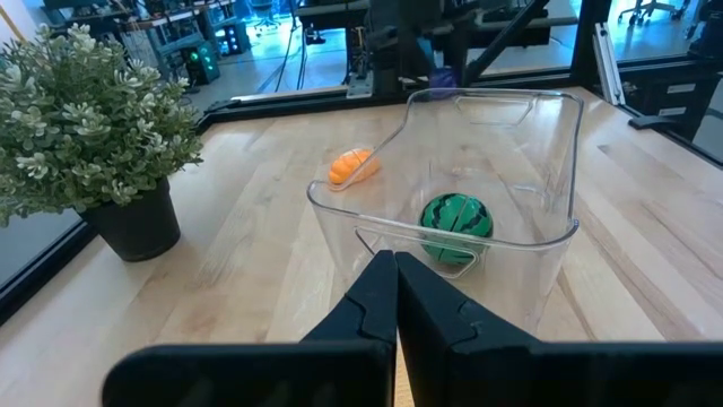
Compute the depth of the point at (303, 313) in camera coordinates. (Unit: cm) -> 30.4
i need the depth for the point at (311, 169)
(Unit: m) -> 0.526
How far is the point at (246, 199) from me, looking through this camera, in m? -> 0.476
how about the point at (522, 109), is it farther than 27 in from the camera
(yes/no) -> no
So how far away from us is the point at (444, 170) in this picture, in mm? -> 478
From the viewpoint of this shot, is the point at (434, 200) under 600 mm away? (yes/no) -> yes
